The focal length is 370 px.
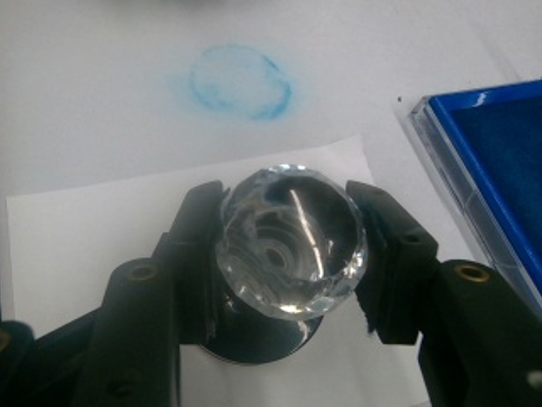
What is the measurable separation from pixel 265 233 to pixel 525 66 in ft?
0.75

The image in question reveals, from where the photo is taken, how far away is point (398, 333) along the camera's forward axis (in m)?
0.08

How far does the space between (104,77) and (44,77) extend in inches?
0.95

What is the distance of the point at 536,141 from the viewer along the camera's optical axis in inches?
7.23

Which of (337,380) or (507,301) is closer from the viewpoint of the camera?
(507,301)

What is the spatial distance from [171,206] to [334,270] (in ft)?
0.26

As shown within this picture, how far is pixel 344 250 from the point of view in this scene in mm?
87

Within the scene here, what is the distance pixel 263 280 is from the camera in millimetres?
84

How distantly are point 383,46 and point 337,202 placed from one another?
15.5 centimetres

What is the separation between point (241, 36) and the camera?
0.617ft

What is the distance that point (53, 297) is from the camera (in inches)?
4.71

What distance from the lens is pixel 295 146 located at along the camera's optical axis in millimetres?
167

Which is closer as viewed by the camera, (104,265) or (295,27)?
(104,265)

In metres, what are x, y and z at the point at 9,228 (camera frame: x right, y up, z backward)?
(-0.092, -0.009, -0.125)

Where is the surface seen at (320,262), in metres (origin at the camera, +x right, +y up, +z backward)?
(0.011, -0.014, -0.086)

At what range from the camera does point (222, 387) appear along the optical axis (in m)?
0.12
